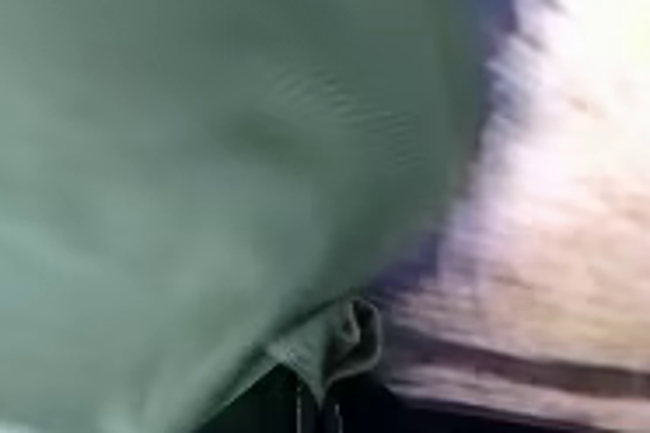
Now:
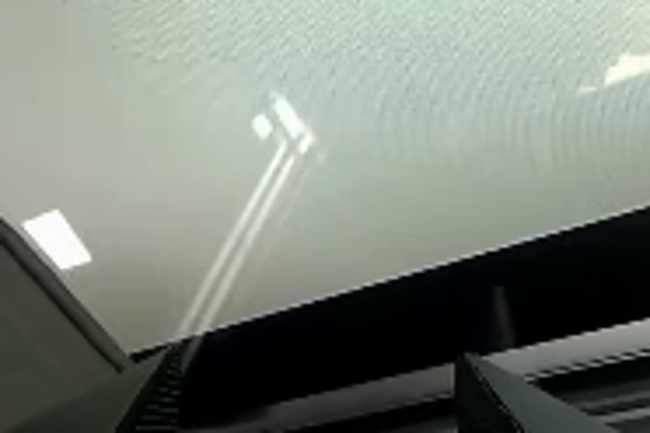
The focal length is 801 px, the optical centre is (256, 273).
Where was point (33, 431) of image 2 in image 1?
on the gripper
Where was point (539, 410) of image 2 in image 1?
on the gripper
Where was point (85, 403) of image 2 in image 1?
on the gripper
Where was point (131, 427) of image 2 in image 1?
on the gripper
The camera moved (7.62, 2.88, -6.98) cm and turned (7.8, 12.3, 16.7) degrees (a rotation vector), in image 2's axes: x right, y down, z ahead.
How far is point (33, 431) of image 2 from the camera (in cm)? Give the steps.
In image 1: it moves with the camera, so can't triangulate
Depth by eye ≈ 13.2 cm
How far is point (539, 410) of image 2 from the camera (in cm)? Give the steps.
In image 1: it moves with the camera, so can't triangulate
Depth by eye ≈ 14.1 cm
